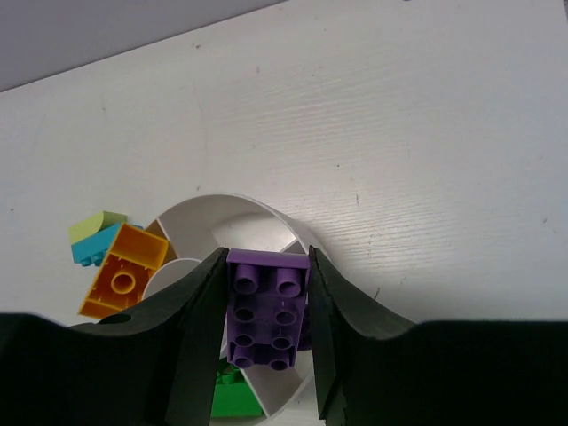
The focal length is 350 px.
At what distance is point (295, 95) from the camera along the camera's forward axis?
0.33 meters

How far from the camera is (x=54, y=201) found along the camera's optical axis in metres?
0.41

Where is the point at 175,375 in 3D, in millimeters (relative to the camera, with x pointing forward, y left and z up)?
(71, 22, -32)

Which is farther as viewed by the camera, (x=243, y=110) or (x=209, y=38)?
(x=209, y=38)

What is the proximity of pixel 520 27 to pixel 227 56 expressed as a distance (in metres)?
0.26

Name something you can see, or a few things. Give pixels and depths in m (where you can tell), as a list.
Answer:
- orange brick (124, 272): 0.209 m
- round white divided bowl (232, 206)
- green brick (232, 399): 0.213 m
- purple brick (265, 306): 0.144 m

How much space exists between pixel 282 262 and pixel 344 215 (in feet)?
0.55

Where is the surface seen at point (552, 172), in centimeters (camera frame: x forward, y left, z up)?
(25.0, -19.6, 3.3)

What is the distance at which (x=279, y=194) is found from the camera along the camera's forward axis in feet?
1.04

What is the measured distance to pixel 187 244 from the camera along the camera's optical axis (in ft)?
0.83

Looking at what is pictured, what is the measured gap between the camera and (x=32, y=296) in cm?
39.5

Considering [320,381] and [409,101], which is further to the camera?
[409,101]

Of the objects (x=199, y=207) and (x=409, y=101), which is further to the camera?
(x=409, y=101)

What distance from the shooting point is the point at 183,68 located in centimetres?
37.4

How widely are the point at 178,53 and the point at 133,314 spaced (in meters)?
0.37

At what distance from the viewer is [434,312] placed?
261 millimetres

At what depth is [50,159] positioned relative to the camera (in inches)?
16.51

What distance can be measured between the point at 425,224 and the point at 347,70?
0.15 meters
